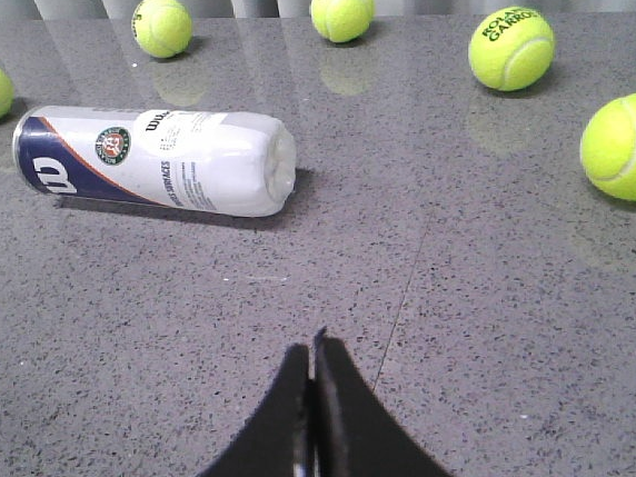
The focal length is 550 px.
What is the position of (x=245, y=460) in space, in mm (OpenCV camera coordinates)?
(-10, 29, 72)

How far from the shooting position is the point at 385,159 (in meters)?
0.432

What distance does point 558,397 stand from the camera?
0.270 metres

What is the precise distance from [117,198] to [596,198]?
13.05 inches

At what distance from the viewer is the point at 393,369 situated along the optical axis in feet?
0.962

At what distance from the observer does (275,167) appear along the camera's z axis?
14.71 inches

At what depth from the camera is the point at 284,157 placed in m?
0.383

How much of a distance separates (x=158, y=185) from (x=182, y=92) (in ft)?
0.764

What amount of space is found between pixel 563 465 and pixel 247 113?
277 mm

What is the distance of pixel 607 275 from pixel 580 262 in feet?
0.050

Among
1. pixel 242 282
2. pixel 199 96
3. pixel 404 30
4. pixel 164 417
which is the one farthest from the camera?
pixel 404 30

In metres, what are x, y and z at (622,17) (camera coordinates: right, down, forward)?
(0.297, -0.216, 0.544)

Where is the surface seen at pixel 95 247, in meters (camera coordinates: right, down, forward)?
(-0.166, 0.007, 0.405)

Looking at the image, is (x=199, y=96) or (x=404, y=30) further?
(x=404, y=30)

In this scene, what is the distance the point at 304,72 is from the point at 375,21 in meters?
0.129

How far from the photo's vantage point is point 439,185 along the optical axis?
0.399m

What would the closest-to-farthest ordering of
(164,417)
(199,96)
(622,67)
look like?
1. (164,417)
2. (622,67)
3. (199,96)

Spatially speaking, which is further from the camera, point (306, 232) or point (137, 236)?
point (137, 236)

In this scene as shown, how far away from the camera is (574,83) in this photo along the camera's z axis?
470 mm

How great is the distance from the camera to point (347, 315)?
325 millimetres

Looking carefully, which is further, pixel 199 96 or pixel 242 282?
pixel 199 96

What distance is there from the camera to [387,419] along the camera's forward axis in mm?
83

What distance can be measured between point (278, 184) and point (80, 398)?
18.2 centimetres
